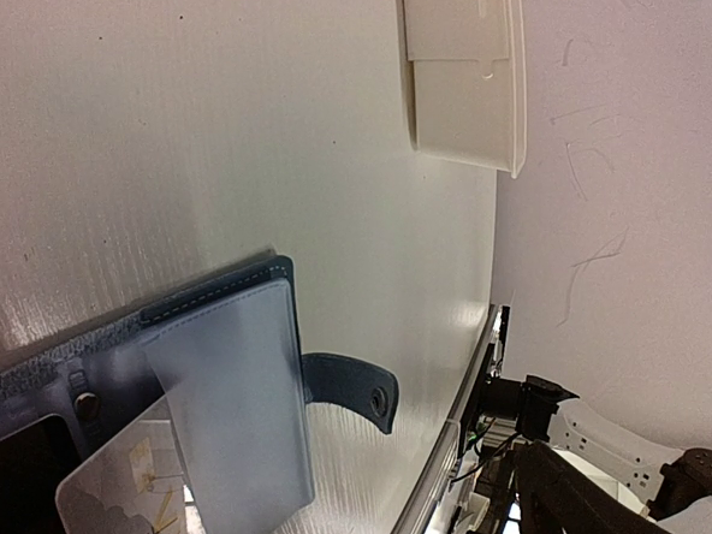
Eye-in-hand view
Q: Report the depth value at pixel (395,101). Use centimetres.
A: 21.1
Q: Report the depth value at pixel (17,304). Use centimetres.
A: 6.0
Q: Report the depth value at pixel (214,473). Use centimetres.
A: 11.4
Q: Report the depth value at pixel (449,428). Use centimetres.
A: 48.0
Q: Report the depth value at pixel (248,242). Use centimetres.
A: 12.2
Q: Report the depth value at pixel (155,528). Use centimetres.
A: 8.1
